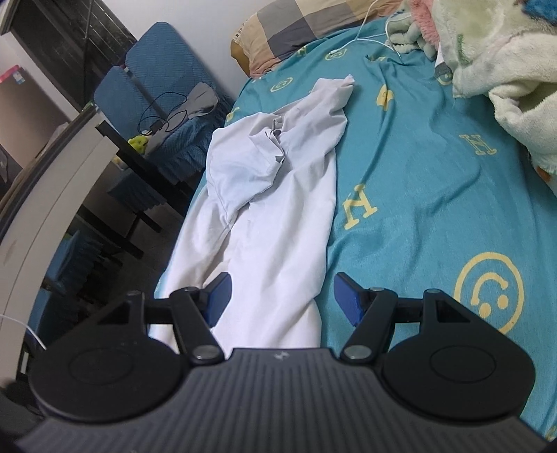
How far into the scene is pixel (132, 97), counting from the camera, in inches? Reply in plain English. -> The estimated depth of pixel (132, 97) from the camera is 46.6 in.
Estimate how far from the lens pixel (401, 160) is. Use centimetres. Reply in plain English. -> Seen from the camera, pixel (401, 160) lies at a depth of 29.6 cm.
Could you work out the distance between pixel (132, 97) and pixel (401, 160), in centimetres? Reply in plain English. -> The distance of pixel (132, 97) from pixel (401, 160) is about 147.9 cm.
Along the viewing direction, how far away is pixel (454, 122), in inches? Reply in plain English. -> Pixel (454, 122) is at a depth of 11.8 in.
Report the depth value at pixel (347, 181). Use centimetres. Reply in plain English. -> From the lens, pixel (347, 181) is about 32.0 cm away.
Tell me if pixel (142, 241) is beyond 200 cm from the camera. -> no
